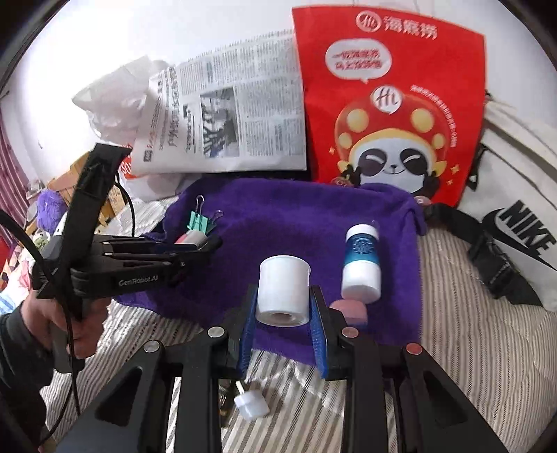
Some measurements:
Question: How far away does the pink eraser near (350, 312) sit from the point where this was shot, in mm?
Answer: 167 mm

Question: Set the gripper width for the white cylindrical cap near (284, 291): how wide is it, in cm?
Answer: 2.6 cm

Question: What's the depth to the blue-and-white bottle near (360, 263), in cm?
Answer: 18.2 cm

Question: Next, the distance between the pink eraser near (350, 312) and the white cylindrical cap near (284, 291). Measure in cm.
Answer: 9.3 cm

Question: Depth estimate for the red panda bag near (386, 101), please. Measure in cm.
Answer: 18.6 cm

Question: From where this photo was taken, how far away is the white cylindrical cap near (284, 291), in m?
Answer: 0.103 m

